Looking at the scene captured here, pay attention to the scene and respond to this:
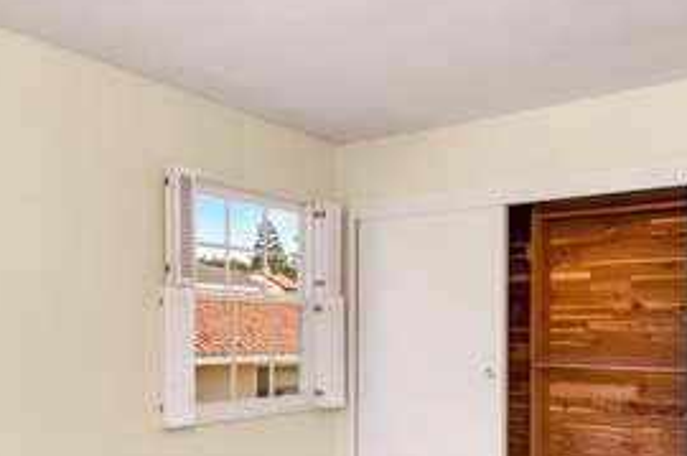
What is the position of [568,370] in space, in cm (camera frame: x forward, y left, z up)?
(510, -156, -100)

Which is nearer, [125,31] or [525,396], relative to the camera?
[125,31]

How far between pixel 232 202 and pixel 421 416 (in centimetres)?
180

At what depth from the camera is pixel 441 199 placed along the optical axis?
4765 millimetres

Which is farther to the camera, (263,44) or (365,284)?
(365,284)

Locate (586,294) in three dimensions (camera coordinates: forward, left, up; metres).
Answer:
(5.06, -1.65, -0.46)

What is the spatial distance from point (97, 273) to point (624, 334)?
3.32m

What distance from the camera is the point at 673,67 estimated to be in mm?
3755

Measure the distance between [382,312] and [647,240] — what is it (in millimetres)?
1773

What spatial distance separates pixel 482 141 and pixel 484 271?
79 centimetres

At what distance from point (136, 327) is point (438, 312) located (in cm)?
191

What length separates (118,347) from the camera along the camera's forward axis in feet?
12.1

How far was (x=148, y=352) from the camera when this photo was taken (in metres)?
3.82

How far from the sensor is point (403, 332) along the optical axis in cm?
488

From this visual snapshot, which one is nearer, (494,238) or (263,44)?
(263,44)

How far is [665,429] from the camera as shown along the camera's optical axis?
15.2 ft

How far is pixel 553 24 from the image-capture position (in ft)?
10.7

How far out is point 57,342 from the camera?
11.3 feet

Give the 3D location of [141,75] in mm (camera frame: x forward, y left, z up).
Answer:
(3956, 1026, 753)

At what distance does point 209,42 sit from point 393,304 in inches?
85.1

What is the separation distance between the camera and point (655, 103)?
4.03 metres
